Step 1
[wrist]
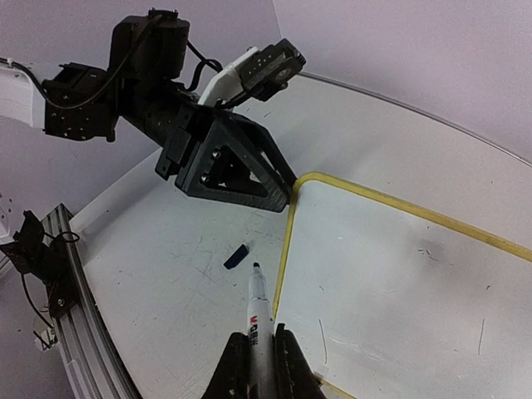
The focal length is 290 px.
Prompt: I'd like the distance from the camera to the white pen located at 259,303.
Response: 4.2 inches

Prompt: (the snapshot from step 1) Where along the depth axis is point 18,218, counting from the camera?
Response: 14.1 inches

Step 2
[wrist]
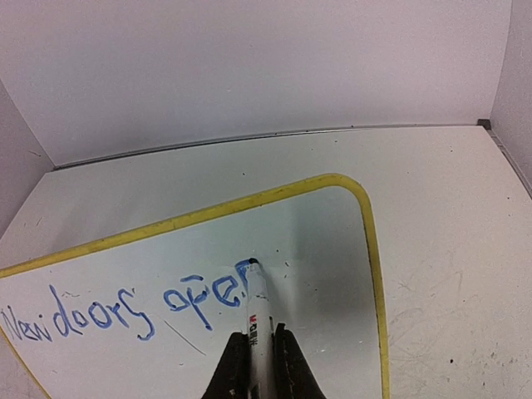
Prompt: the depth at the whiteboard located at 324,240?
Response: 5.6 inches

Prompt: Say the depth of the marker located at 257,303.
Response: 4.4 inches

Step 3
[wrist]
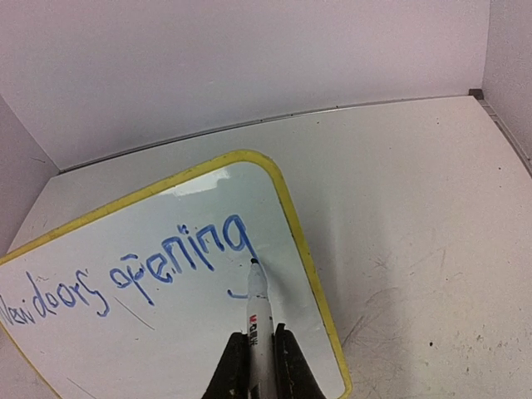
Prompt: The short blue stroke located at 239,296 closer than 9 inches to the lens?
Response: yes

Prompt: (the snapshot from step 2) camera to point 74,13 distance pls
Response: 15.9 inches

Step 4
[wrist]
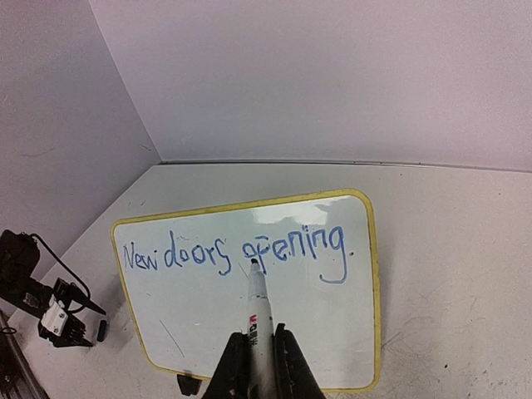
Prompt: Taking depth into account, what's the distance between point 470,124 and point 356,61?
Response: 10.5 inches

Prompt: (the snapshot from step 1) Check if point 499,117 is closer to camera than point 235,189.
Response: no

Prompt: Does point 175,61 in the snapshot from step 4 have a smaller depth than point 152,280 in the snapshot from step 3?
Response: no

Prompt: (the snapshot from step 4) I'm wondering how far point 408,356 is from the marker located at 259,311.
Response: 11.2 inches

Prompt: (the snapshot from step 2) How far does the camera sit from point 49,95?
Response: 22.1 inches

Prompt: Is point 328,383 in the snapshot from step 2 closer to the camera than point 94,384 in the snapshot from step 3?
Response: yes

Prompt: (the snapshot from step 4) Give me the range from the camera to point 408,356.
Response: 10.8 inches

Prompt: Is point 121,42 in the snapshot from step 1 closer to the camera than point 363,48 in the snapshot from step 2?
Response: yes

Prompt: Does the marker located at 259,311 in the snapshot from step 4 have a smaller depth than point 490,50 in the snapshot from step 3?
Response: yes

